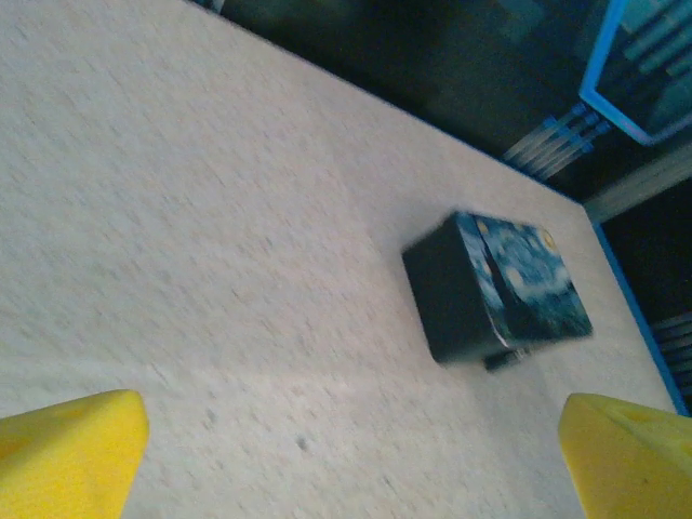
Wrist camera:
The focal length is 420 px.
Looking at this photo, what's the depth of pixel x=639, y=483? No need to be exact. Don't use digits.

Seven centimetres.

What's the depth of pixel x=81, y=493 in this frame? No need to be exact. Don't use digits.

Seven centimetres.

Pixel x=45, y=200 and pixel x=615, y=198: how much farther off is the second one? No need to be exact. Don't use digits.

Fifty-six centimetres.

At what distance from the camera does pixel x=493, y=482 appear? No need to be exact. Don't use digits.

Thirty-six centimetres.

camera to pixel x=320, y=201 distance pls
No need to be exact. Don't use digits.

Forty centimetres.

